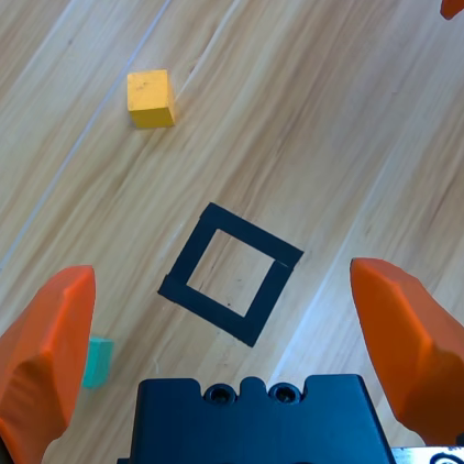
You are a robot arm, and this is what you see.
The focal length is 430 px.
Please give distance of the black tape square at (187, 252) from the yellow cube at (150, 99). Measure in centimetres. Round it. roughly 15 centimetres
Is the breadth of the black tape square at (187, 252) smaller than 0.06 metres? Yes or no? No.
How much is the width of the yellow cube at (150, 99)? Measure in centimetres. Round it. Probably around 4 centimetres.
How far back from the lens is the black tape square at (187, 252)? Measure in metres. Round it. I'd estimate 0.42 metres.
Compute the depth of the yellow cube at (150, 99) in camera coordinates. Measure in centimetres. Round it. Roughly 41 centimetres from the viewpoint.
